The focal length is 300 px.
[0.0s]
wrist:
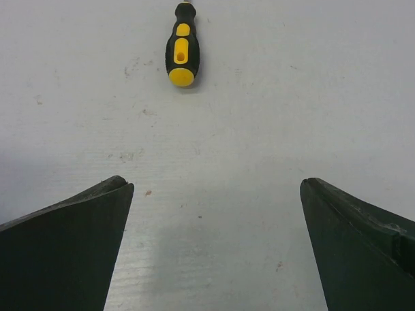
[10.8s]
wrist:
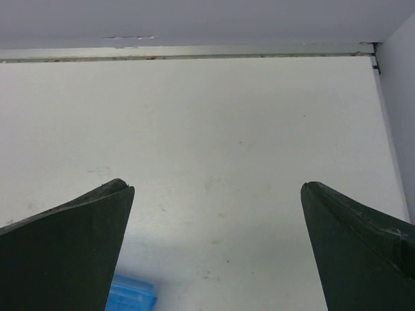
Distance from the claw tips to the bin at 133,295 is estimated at 27.3 centimeters.
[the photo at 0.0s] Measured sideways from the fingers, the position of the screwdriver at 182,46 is 3.0 centimeters left.
